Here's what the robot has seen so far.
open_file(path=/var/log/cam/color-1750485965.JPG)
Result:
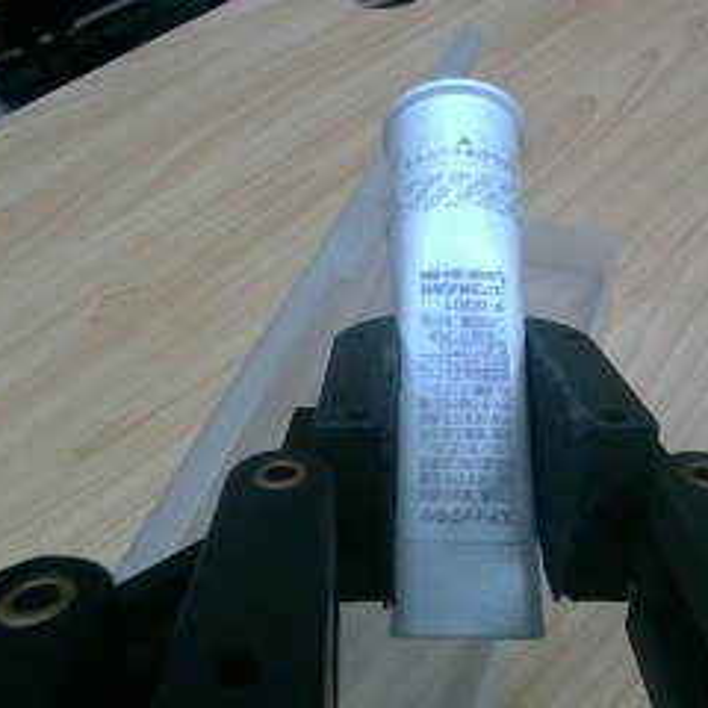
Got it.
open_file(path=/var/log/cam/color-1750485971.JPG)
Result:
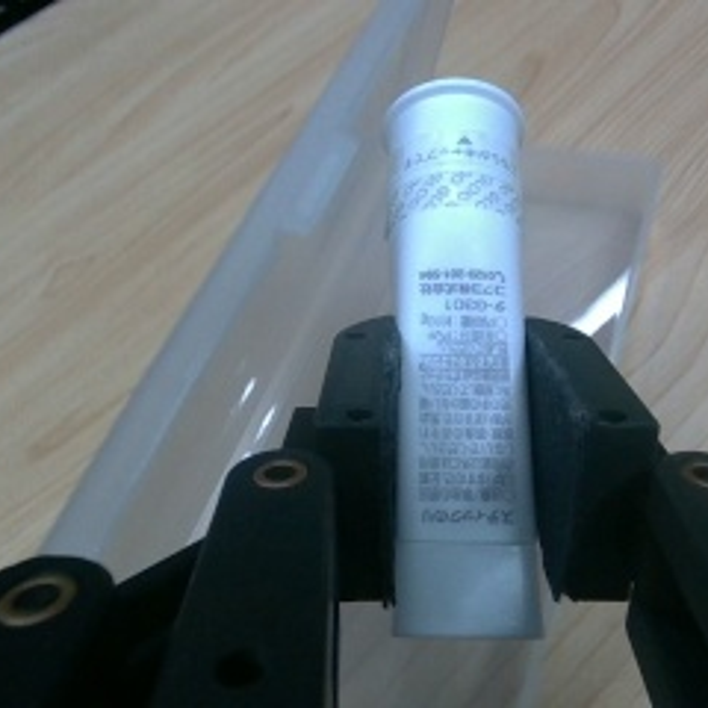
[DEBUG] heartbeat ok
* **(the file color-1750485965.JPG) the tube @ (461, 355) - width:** 19 millimetres
